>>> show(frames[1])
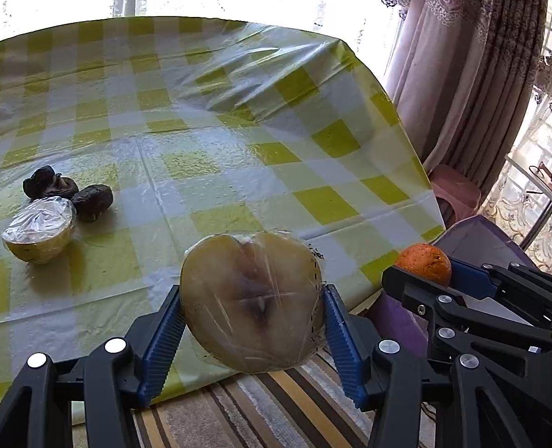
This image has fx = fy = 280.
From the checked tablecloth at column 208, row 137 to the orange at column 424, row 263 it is 31.9 centimetres.
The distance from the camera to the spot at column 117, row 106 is 39.6 centimetres.
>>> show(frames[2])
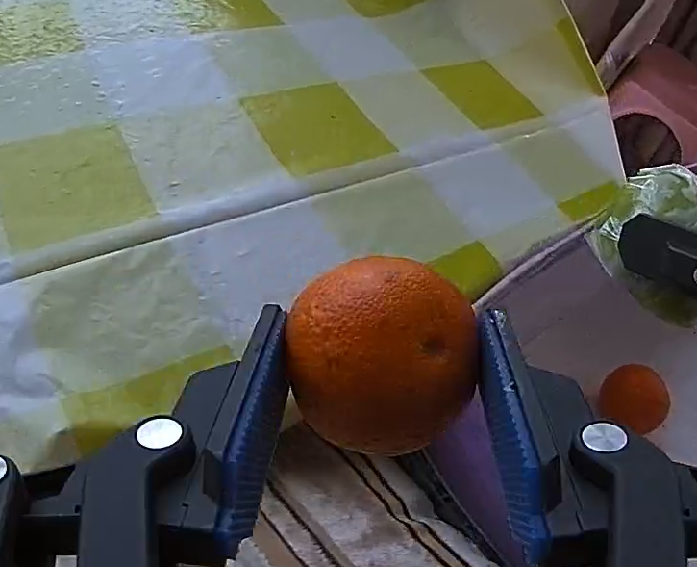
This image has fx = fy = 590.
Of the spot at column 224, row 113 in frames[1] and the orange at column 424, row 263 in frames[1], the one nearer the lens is the orange at column 424, row 263 in frames[1].
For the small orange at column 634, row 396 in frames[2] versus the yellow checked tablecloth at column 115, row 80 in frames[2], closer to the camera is the yellow checked tablecloth.
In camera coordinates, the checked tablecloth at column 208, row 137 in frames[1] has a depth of 36.9 centimetres.
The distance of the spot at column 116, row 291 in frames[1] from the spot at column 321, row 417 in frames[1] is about 16.0 centimetres.
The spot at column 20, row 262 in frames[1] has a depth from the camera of 16.0 centimetres.
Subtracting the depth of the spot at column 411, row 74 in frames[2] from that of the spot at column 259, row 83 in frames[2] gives -4.1 centimetres.
